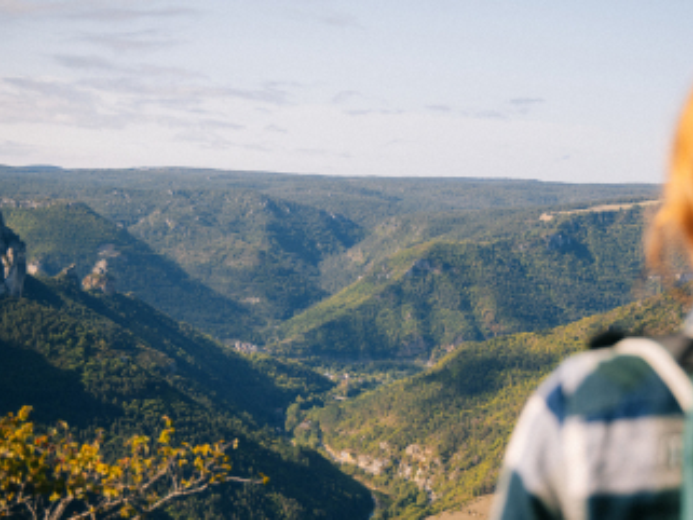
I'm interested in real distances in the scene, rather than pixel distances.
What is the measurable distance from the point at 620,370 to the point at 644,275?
137 centimetres

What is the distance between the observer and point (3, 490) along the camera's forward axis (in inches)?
452

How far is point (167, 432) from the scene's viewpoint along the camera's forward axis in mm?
12444

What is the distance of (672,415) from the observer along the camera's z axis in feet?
5.84

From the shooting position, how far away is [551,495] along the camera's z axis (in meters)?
1.94

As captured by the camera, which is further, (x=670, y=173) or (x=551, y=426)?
(x=670, y=173)

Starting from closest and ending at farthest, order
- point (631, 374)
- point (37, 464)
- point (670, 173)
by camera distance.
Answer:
1. point (631, 374)
2. point (670, 173)
3. point (37, 464)

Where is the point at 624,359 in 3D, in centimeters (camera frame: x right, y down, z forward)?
(81, 29, 189)

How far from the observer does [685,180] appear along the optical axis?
2066mm

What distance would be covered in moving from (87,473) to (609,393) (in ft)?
38.1

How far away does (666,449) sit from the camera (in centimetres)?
181

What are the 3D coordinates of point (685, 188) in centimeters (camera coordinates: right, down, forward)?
(109, -23, 207)

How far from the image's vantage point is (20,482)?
11183mm

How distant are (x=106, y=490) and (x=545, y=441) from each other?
10541mm

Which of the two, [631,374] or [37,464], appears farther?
[37,464]

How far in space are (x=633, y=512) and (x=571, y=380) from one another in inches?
16.1

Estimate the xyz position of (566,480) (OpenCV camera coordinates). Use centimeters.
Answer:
(63, 63, 188)

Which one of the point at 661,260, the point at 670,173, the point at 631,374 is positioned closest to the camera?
the point at 631,374

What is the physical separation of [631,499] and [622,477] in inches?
2.7

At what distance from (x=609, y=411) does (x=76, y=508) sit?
88.8m

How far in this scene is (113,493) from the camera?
11.3 m

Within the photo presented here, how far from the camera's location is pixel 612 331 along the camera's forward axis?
208 centimetres

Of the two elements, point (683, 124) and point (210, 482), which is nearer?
point (683, 124)
